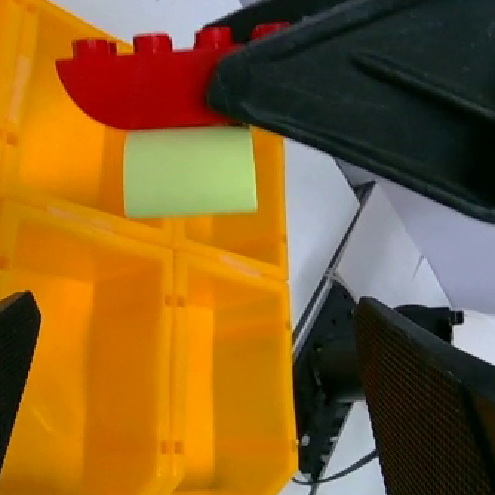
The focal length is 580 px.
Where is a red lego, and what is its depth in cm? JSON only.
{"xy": [150, 88], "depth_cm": 14.1}
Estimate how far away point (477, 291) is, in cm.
80.1
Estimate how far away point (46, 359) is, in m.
0.376
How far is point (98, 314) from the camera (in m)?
0.405
